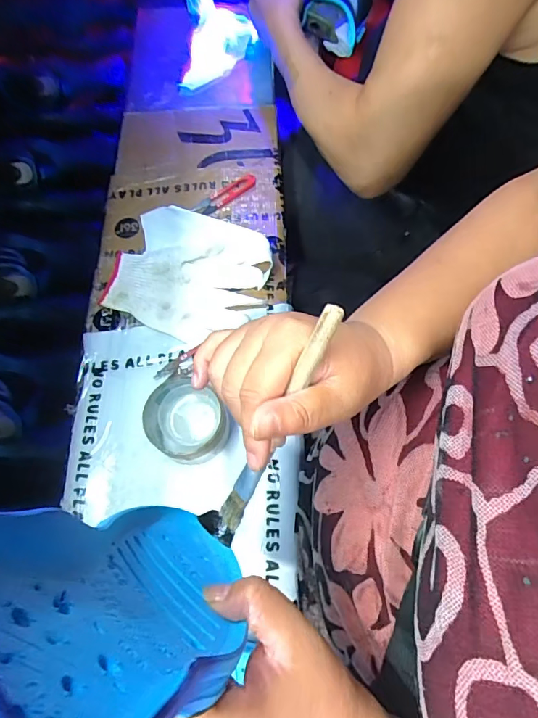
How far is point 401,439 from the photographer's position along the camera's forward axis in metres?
0.311

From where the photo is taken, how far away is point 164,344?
1.758 ft

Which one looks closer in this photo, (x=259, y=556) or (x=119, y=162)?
(x=259, y=556)

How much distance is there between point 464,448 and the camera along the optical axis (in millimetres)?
224

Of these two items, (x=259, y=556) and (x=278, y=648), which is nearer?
(x=278, y=648)

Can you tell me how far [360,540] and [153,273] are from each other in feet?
1.331

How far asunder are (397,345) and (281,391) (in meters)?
0.092

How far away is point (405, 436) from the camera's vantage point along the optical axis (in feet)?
1.014

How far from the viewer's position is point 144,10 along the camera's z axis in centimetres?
80.2

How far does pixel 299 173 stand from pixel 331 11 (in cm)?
22.6

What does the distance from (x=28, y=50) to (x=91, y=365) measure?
2.416ft

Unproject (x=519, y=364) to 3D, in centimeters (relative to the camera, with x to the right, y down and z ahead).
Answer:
(11.7, 0.3, 20.7)

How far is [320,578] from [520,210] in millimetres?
314

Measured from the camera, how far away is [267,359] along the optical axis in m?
0.240

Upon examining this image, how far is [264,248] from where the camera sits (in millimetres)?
551

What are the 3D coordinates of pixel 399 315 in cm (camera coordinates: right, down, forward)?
(8.5, -2.8, 28.8)

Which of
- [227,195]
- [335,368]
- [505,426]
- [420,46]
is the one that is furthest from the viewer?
[227,195]

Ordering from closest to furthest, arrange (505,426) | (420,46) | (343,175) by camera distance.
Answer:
(505,426)
(420,46)
(343,175)

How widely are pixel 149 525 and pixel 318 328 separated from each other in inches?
5.76

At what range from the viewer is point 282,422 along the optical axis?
222mm

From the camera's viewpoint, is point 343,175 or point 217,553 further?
point 343,175

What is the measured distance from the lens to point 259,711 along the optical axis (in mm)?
195

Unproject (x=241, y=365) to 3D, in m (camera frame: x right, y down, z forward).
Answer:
(-0.016, 0.004, 0.252)
